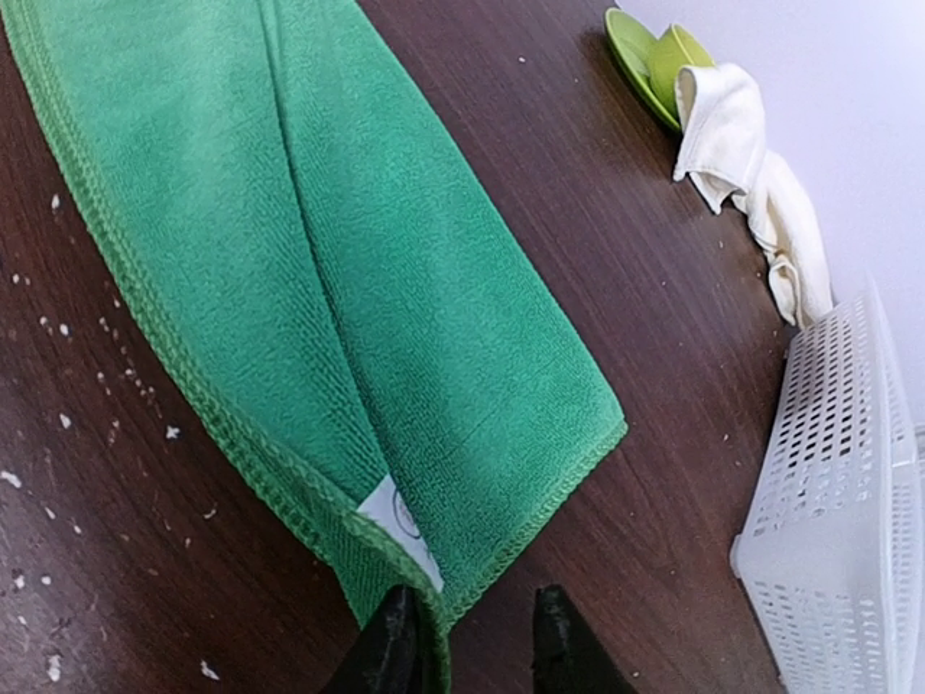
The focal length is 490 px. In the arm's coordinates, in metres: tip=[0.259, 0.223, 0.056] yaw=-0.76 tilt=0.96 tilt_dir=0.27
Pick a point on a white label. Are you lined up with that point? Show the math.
White label: pixel (383, 506)
Spot straight below the gripper: (378, 583)
Gap right in the image ≈ -0.005 m
Gap up in the image ≈ 0.023 m
Image right, in the arm's axes = (cos(yaw), sin(yaw)) = (cos(-0.76), sin(-0.76)) = (0.725, -0.689)
Image up, in the arm's axes = (-sin(yaw), cos(yaw)) = (0.689, 0.725)
Move = gap right × image right + gap up × image up = -0.005 × (0.725, -0.689) + 0.023 × (0.689, 0.725) = (0.012, 0.020) m
Target = tip + move = (0.259, 0.223) + (0.012, 0.020) = (0.271, 0.243) m
Length of the move = √(0.012² + 0.020²) = 0.023 m
Lined up (within 0.02 m)? 0.023 ≥ 0.02, so no
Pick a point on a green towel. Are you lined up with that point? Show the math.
Green towel: pixel (325, 281)
Spot straight below the gripper: (378, 583)
Gap right in the image ≈ -0.025 m
Gap up in the image ≈ 0.084 m
Image right, in the arm's axes = (cos(yaw), sin(yaw)) = (cos(-0.76), sin(-0.76)) = (0.725, -0.689)
Image up, in the arm's axes = (-sin(yaw), cos(yaw)) = (0.689, 0.725)
Move = gap right × image right + gap up × image up = -0.025 × (0.725, -0.689) + 0.084 × (0.689, 0.725) = (0.040, 0.078) m
Target = tip + move = (0.259, 0.223) + (0.040, 0.078) = (0.299, 0.301) m
Length of the move = √(0.040² + 0.078²) = 0.088 m
Lined up (within 0.02 m)? 0.088 ≥ 0.02, so no
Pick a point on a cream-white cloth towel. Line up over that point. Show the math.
Cream-white cloth towel: pixel (727, 159)
Spot straight below the gripper: (378, 583)
Gap right in the image ≈ 0.262 m
Gap up in the image ≈ 0.276 m
Image right, in the arm's axes = (cos(yaw), sin(yaw)) = (cos(-0.76), sin(-0.76)) = (0.725, -0.689)
Image up, in the arm's axes = (-sin(yaw), cos(yaw)) = (0.689, 0.725)
Move = gap right × image right + gap up × image up = 0.262 × (0.725, -0.689) + 0.276 × (0.689, 0.725) = (0.380, 0.020) m
Target = tip + move = (0.259, 0.223) + (0.380, 0.020) = (0.639, 0.243) m
Length of the move = √(0.380² + 0.020²) = 0.381 m
Lined up before moving (within 0.02 m)? 0.381 ≥ 0.02, so no
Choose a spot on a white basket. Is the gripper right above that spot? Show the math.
White basket: pixel (827, 553)
Spot straight below the gripper: (378, 583)
Gap right in the image ≈ 0.205 m
Gap up in the image ≈ -0.016 m (measured parallel to the ground, though from here the point appears above the landing spot)
Image right, in the arm's axes = (cos(yaw), sin(yaw)) = (cos(-0.76), sin(-0.76)) = (0.725, -0.689)
Image up, in the arm's axes = (-sin(yaw), cos(yaw)) = (0.689, 0.725)
Move = gap right × image right + gap up × image up = 0.205 × (0.725, -0.689) + (-0.016) × (0.689, 0.725) = (0.138, -0.153) m
Target = tip + move = (0.259, 0.223) + (0.138, -0.153) = (0.397, 0.070) m
Length of the move = √(0.138² + (-0.153)²) = 0.206 m
Lined up (within 0.02 m)? 0.206 ≥ 0.02, so no
